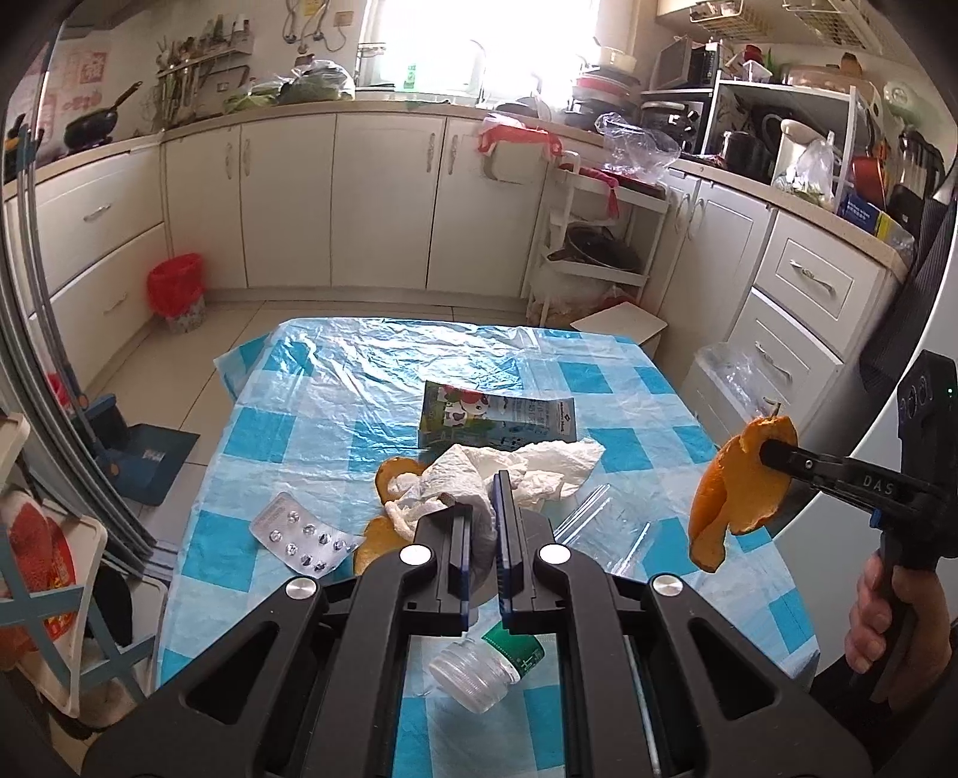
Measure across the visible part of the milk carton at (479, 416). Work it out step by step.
Physical size ≈ 11.9 cm
Edge pixels: (421, 414), (574, 420)
Apparent size = sqrt((574 - 421)^2 + (420 - 414)^2) = 153 px
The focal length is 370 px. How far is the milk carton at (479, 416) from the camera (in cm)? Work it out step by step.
Depth = focal length * physical size / apparent size = 370 * 11.9 / 153 = 28.8 cm
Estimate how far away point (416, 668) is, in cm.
16.5
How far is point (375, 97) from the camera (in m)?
1.26
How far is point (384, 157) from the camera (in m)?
1.03
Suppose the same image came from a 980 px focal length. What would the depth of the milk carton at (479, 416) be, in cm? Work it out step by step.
Depth = focal length * physical size / apparent size = 980 * 11.9 / 153 = 76.2 cm
